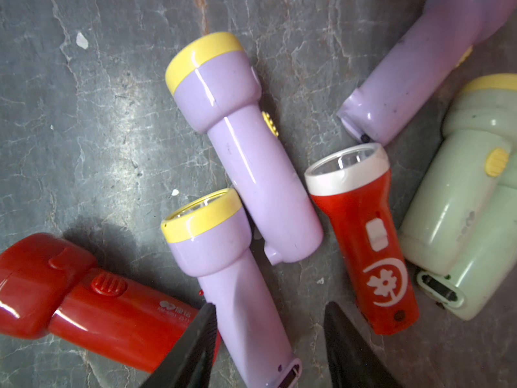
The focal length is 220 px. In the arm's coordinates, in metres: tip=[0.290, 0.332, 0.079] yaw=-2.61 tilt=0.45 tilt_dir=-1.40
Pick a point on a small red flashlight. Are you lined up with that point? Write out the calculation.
Small red flashlight: pixel (362, 234)
Spot straight below the gripper: (256, 280)
Gap right in the picture ≈ 0.060 m
Gap up in the picture ≈ 0.025 m
Picture right, in the arm's axes = (cos(yaw), sin(yaw)) = (cos(-2.61), sin(-2.61)) = (-0.862, -0.507)
Picture up, in the arm's axes = (-sin(yaw), cos(yaw)) = (0.507, -0.862)
Move = gap right × picture right + gap up × picture up = 0.060 × (-0.862, -0.507) + 0.025 × (0.507, -0.862) = (-0.039, -0.052) m
Goal = tip + move = (0.290, 0.332) + (-0.039, -0.052) = (0.251, 0.280) m
Length of the move = √((-0.039)² + (-0.052)²) = 0.065 m
Lined up (within 0.02 m)? 0.065 ≥ 0.02, so no
